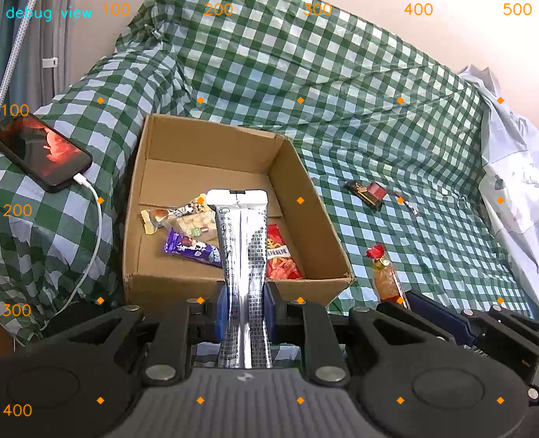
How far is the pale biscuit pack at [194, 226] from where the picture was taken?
43 centimeters
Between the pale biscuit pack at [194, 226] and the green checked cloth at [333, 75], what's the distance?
64 centimeters
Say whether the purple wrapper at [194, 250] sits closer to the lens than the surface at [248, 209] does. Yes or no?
no
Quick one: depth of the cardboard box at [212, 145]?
56 centimeters
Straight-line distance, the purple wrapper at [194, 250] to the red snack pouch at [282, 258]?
15 centimeters
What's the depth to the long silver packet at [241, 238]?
16 centimeters
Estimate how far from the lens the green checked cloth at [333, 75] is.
78 centimeters
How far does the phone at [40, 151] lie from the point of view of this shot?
26 centimeters
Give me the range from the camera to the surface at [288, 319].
10 centimeters
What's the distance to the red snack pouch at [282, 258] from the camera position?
47 centimeters
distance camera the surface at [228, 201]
17 centimeters
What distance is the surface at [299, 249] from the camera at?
50 centimeters
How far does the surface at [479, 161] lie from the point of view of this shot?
100 centimeters
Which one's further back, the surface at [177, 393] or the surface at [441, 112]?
the surface at [441, 112]
